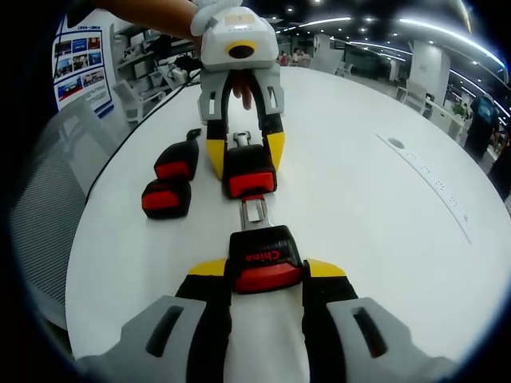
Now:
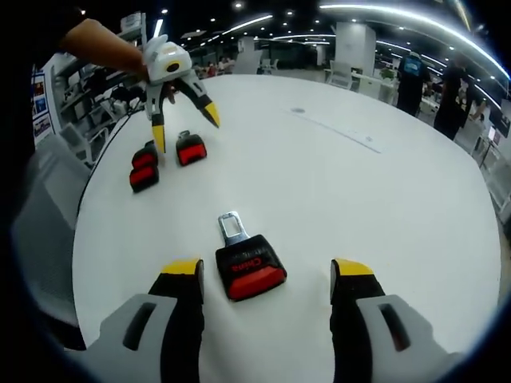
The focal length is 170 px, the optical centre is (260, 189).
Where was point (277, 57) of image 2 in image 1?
[351, 62]
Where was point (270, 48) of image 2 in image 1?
[345, 51]
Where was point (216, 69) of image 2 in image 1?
[290, 59]
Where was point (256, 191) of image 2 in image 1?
hidden
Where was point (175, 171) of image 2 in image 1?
[215, 205]
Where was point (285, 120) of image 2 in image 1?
[383, 153]
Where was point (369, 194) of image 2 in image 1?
out of view
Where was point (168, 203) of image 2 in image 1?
hidden
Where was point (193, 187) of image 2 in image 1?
hidden
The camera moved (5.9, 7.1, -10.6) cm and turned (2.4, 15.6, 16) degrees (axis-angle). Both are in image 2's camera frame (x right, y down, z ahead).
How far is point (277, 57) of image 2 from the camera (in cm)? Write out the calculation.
Match in image 1: (351, 62)
Lens distortion: too large to triangulate
Estimated depth ≈ 442.0 cm
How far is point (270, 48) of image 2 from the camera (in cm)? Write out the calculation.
Match in image 1: (345, 51)
Lens distortion: too large to triangulate
Estimated depth ≈ 424.8 cm
